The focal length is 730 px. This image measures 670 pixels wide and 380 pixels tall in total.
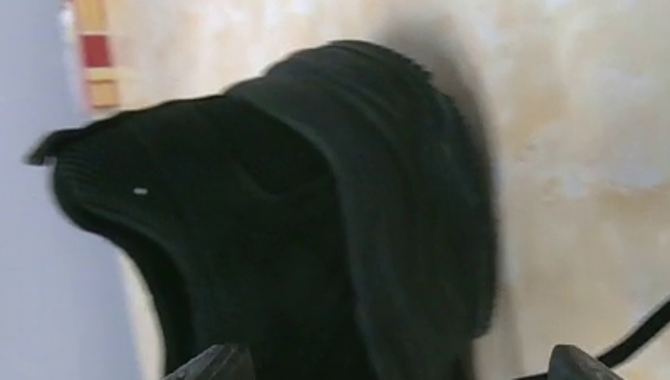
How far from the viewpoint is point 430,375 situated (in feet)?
0.697

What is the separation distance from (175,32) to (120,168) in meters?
0.285

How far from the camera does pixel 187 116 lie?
20.7 cm

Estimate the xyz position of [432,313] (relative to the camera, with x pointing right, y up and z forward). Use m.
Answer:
(0.029, -0.036, 0.208)

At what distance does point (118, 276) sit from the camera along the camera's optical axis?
2.459 ft

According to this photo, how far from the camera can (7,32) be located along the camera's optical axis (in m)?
0.738

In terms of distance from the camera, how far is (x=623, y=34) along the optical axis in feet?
0.560

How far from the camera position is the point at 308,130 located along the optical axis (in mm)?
205

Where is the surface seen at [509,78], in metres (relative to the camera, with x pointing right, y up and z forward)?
(0.050, 0.032, 0.208)

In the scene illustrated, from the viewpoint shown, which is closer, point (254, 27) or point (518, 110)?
point (518, 110)

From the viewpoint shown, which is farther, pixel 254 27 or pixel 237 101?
pixel 254 27

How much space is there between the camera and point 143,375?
0.693m

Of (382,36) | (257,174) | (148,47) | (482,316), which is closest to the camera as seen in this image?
(257,174)

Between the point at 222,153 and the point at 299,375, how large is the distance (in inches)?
2.45

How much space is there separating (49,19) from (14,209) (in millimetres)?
189

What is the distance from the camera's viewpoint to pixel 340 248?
0.647 feet

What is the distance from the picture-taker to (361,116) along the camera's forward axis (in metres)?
0.208

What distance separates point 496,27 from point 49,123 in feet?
2.038

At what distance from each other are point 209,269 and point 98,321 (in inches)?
23.30

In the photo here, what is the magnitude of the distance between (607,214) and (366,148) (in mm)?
68

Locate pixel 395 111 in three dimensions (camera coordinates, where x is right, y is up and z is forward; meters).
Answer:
(0.018, 0.022, 0.210)

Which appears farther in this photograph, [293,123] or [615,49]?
[293,123]

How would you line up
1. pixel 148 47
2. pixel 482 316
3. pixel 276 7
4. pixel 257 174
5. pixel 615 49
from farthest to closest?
pixel 148 47
pixel 276 7
pixel 482 316
pixel 257 174
pixel 615 49
